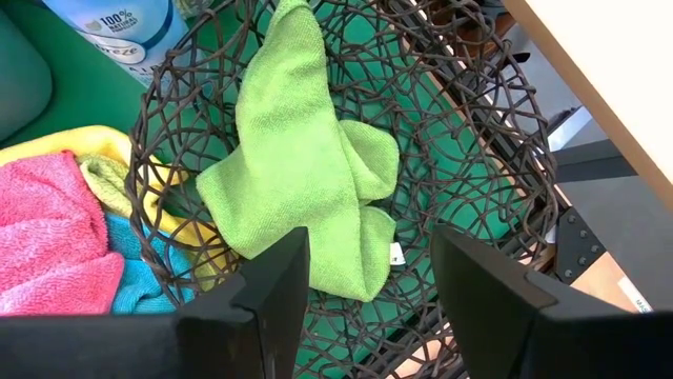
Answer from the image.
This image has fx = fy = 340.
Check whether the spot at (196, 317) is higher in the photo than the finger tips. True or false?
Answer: False.
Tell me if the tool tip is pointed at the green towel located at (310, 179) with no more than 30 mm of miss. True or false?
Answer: False.
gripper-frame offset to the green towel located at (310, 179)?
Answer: 30 mm left, 28 mm down, 148 mm forward.
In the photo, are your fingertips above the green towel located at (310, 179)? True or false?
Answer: False.
